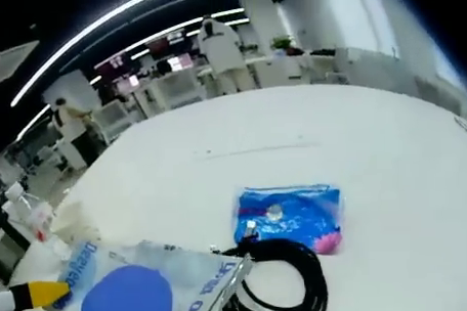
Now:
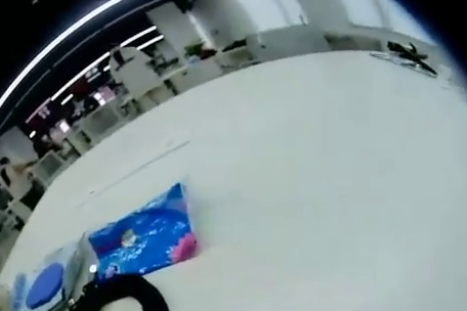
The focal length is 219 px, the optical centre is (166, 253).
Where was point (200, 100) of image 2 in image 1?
[314, 102]
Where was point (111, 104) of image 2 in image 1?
[189, 72]
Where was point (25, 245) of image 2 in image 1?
[99, 182]
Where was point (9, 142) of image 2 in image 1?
[69, 84]
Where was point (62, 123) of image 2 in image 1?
[132, 76]
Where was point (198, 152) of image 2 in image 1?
[338, 158]
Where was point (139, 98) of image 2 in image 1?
[218, 74]
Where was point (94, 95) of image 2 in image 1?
[170, 58]
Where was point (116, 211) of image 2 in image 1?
[258, 180]
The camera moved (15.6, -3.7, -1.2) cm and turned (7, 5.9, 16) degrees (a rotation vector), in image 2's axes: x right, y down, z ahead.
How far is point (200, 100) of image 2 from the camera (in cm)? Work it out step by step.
Same point in image 1: (314, 102)
Lens distortion: too large to triangulate
Estimated depth ≈ 51.1 cm
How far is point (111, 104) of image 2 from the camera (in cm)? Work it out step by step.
Same point in image 1: (189, 72)
Lens distortion: too large to triangulate
Estimated depth ≈ 202.1 cm
